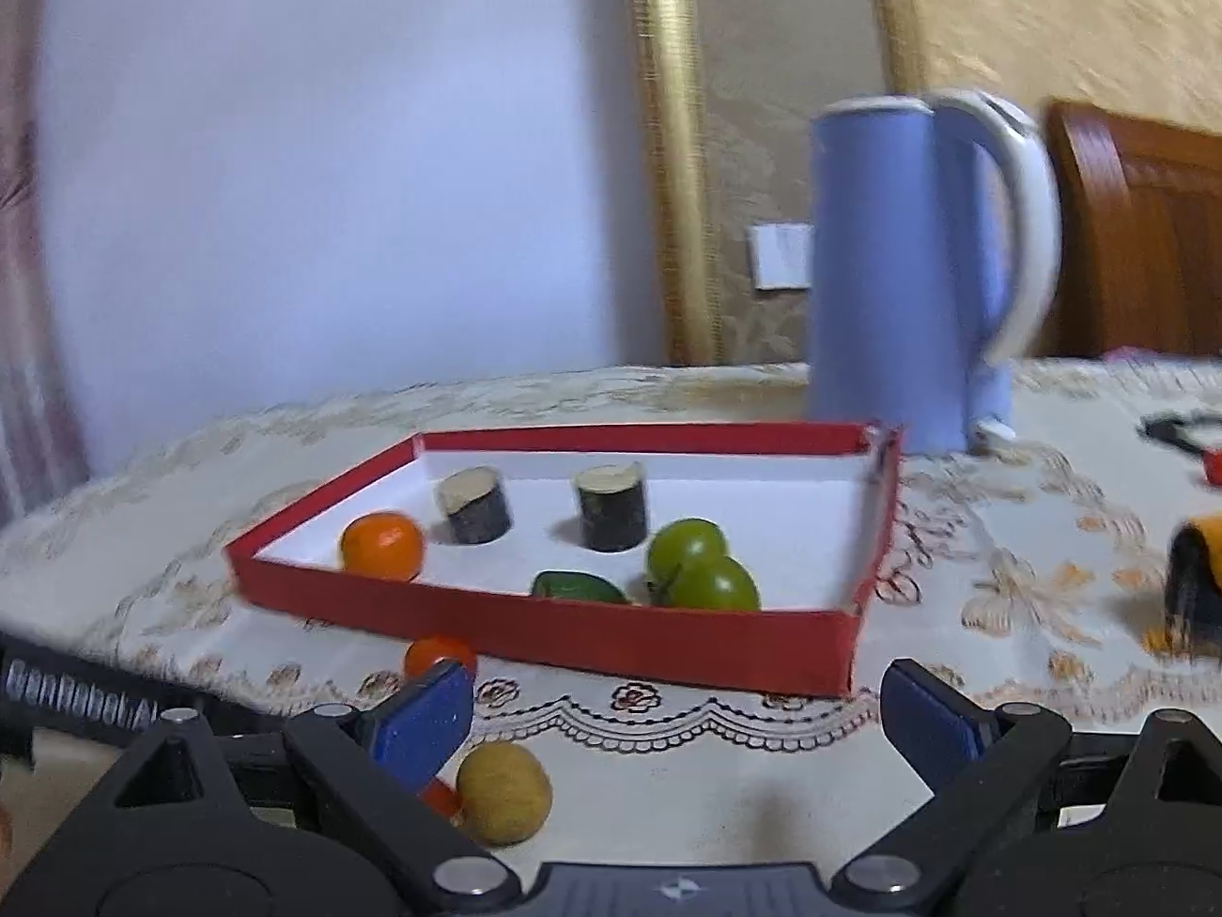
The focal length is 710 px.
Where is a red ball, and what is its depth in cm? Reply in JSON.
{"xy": [1220, 461], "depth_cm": 33.0}
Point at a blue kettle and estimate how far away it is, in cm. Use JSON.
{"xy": [918, 317], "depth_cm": 40.8}
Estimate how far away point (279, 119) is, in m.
0.908
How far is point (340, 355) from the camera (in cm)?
106.0
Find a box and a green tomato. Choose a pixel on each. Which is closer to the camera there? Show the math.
Box: pixel (803, 495), depth ≈ 37.9 cm
Green tomato: pixel (719, 584), depth ≈ 25.2 cm
Comparison: 25.2 < 37.9
Closer to the camera: green tomato
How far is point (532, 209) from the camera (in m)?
0.995
